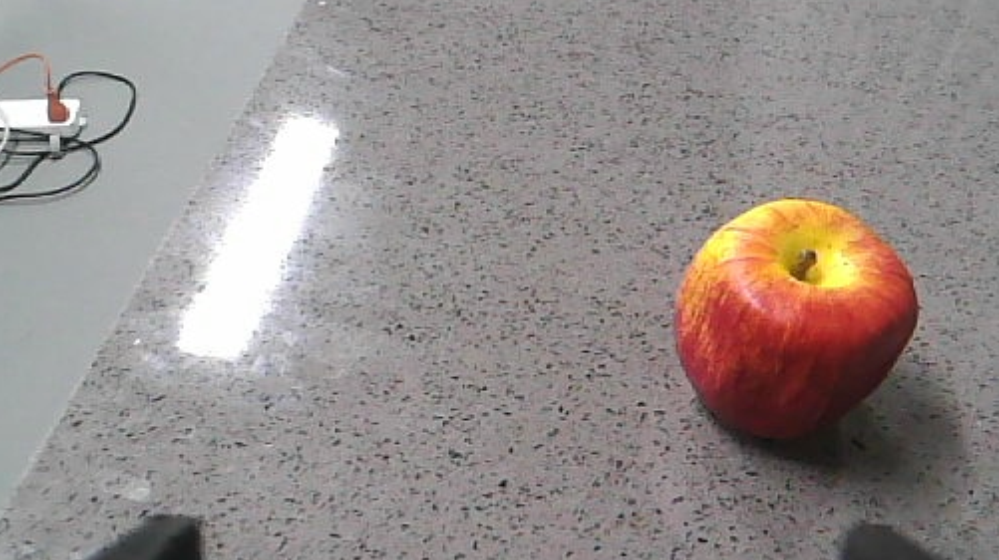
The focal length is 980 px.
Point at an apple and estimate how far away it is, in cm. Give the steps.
Pixel: (798, 307)
Edges: (704, 402), (872, 234)
Apparent size = sqrt((872 - 704)^2 + (402 - 234)^2) = 238 px
Actual size ≈ 7.3 cm
Distance from the camera = focal length * actual size / apparent size = 980 * 7.3 / 238 = 30.1 cm
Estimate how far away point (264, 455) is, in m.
0.308
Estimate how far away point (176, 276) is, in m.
0.362
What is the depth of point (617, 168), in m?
0.427
